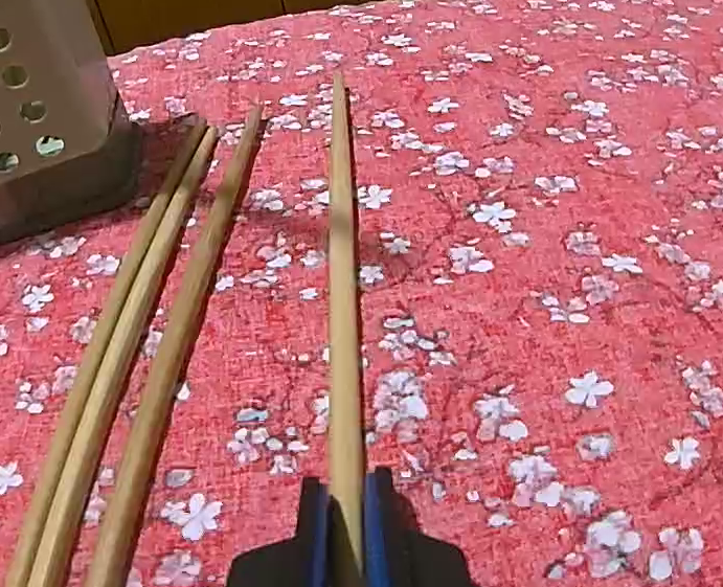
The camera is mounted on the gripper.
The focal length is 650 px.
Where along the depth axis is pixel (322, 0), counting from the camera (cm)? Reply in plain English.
Measured from the camera, pixel (322, 0) is 125.4 centimeters away.
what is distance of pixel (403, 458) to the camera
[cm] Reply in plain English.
The distance between the lens and pixel (403, 458) is 13.4 centimeters.
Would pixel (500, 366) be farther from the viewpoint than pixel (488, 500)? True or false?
True.
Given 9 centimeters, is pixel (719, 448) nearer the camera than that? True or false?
False.
